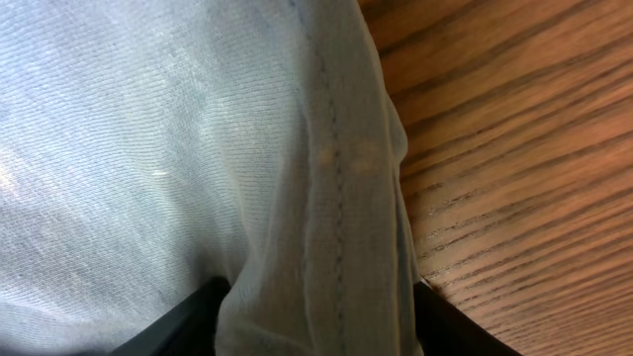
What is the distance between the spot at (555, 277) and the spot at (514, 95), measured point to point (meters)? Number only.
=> 0.059
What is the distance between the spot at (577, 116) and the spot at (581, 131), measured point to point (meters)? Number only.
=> 0.004
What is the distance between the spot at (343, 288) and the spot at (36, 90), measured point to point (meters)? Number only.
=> 0.084
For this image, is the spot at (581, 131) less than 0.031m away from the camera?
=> no
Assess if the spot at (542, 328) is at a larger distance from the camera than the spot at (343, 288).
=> yes
